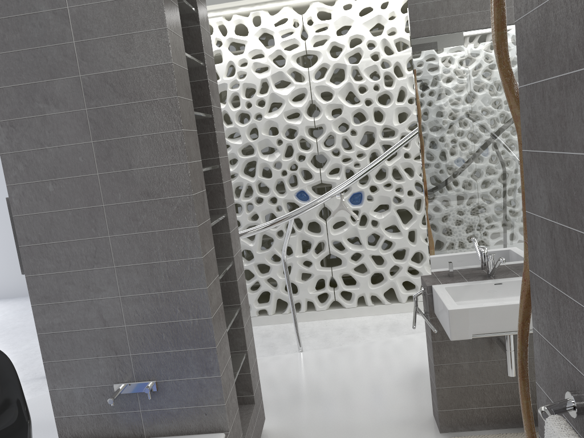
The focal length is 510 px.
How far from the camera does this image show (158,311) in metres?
2.18

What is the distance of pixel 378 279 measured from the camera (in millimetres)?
6064

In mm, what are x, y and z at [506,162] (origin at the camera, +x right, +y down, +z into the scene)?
(1130, -299, 2661)

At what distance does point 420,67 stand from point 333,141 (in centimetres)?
455

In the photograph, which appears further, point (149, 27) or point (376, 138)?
point (376, 138)

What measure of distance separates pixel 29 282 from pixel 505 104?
2445mm

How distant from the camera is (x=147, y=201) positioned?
6.92 feet

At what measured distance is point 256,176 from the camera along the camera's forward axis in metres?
5.05

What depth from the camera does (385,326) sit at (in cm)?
484

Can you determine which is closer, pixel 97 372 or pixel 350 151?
pixel 97 372

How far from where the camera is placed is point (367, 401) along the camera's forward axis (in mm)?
3225

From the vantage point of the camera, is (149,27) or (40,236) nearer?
(149,27)

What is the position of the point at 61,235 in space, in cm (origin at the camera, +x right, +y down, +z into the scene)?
(-99, 7, 216)

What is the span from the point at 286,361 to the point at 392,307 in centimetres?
159

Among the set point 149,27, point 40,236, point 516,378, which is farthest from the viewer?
point 516,378

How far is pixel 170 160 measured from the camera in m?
2.07

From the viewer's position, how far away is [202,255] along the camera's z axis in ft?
6.98

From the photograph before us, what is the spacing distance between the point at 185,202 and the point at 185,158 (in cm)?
18

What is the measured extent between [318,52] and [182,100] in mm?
3033

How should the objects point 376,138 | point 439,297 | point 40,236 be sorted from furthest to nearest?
point 376,138
point 439,297
point 40,236

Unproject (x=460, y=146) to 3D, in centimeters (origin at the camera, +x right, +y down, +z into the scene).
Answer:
(89, -38, 267)

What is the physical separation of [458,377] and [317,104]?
2997 mm

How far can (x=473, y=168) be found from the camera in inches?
106
